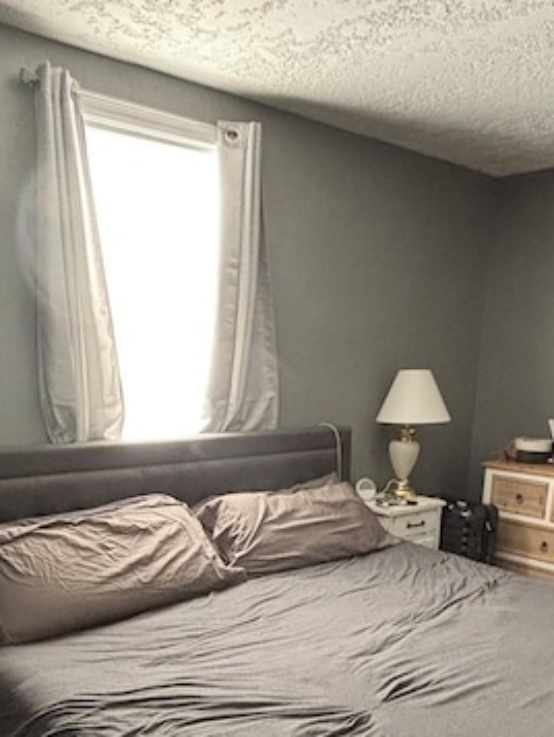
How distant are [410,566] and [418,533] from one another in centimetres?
94

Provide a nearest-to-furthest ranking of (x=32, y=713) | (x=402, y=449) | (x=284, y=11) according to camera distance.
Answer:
(x=32, y=713) < (x=284, y=11) < (x=402, y=449)

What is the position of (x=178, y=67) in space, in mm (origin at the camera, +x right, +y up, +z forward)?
(-360, 1048, 3023)

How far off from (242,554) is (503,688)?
3.93ft

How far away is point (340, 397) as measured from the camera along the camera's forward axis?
3.73 metres

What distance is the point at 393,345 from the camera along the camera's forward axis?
13.0ft

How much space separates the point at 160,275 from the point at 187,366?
0.38m

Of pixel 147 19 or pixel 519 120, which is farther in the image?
pixel 519 120

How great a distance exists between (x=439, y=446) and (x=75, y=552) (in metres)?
2.66

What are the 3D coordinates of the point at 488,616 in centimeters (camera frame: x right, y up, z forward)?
(70, -83, 216)

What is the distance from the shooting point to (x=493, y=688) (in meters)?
1.63

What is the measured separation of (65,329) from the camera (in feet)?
8.71

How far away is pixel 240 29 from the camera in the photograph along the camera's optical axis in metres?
2.67

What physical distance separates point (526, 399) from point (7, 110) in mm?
3022

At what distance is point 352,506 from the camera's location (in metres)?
2.99

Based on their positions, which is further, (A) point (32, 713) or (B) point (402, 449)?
(B) point (402, 449)

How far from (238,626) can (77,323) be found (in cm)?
126

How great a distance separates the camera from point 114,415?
2784 millimetres

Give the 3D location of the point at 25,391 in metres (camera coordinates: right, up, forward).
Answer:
(-0.92, -0.12, 2.66)

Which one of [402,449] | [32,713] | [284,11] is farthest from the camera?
[402,449]

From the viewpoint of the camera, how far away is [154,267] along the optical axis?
305cm

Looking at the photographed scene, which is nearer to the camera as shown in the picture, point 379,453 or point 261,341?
point 261,341

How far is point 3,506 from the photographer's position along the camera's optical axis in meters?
2.42
